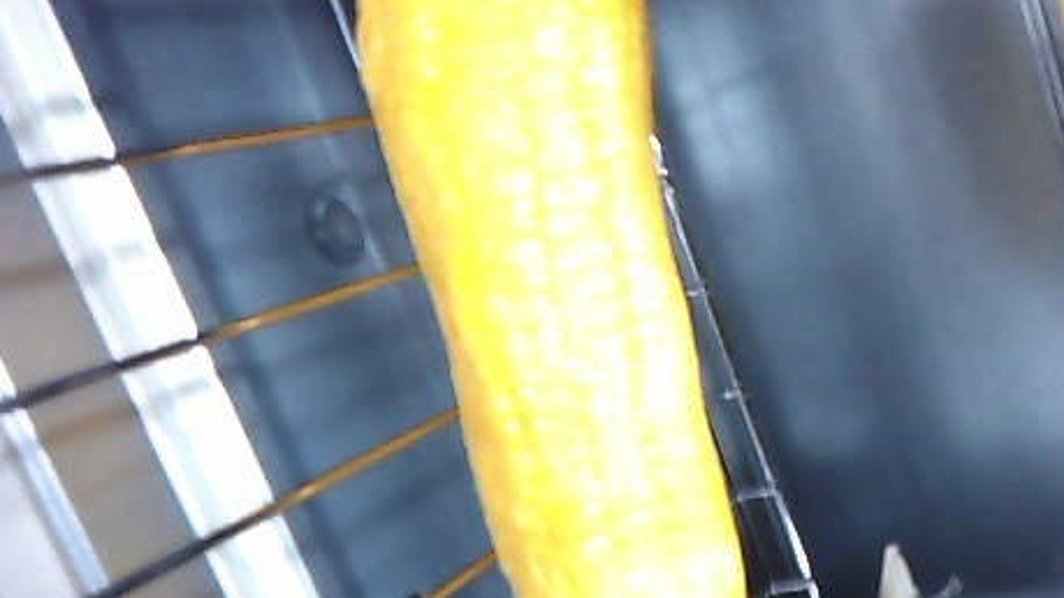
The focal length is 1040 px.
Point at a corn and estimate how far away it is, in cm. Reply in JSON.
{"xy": [501, 1], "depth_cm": 11.9}
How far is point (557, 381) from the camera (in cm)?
13.0
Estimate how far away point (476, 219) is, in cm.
12.5
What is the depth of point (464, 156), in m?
0.12
